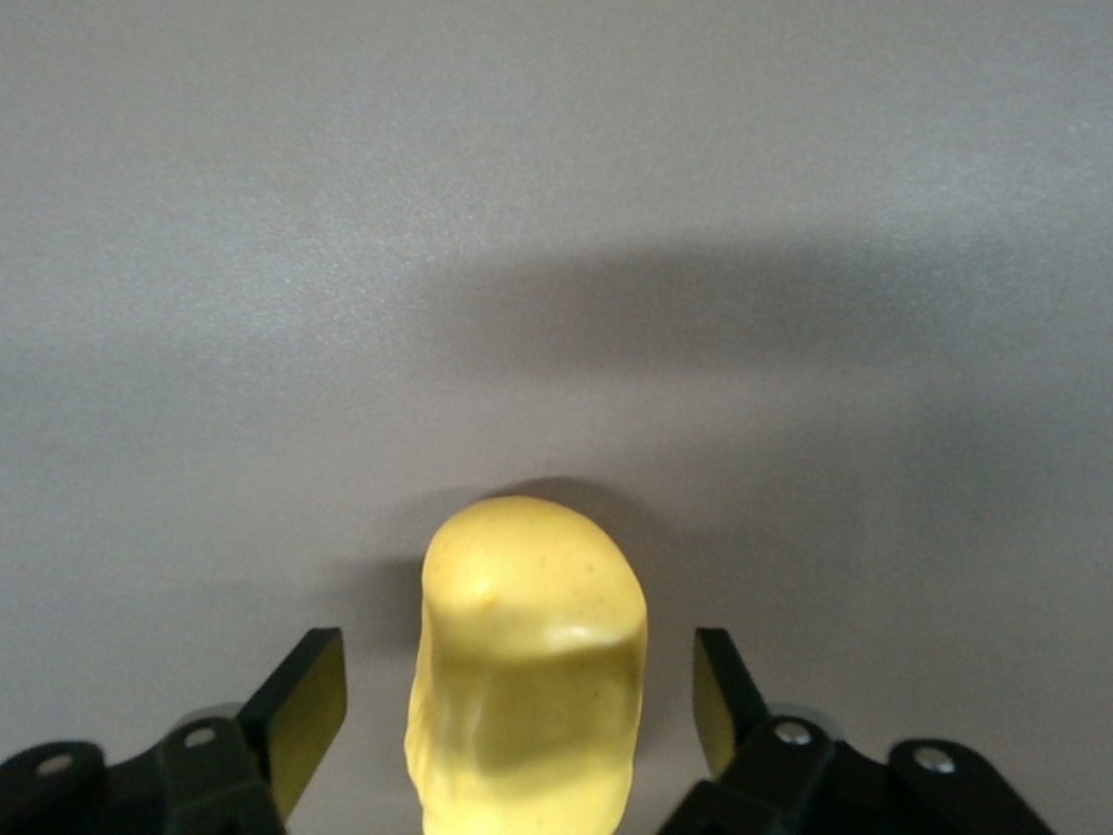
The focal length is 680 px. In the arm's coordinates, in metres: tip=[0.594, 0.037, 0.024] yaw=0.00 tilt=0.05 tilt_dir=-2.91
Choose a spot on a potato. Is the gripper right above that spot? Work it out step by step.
Potato: pixel (524, 661)
Going straight down, the gripper lands at: (519, 679)
Gap right in the image: about 0.005 m
Gap up in the image: about 0.019 m
Image right, in the arm's axes = (cos(yaw), sin(yaw)) = (cos(0.00), sin(0.00)) = (1.000, 0.000)
Image up, in the arm's axes = (-sin(yaw), cos(yaw)) = (0.000, 1.000)
Move = gap right * image right + gap up * image up = 0.005 * (1.000, 0.000) + 0.019 * (0.000, 1.000) = (0.005, 0.019) m
Target = tip + move = (0.594, 0.037) + (0.005, 0.019) = (0.599, 0.056) m
Distance to move = sqrt(0.005^2 + 0.019^2) = 0.01965 m
Lined up (within 0.02 m)? 0.01965 < 0.02, so yes
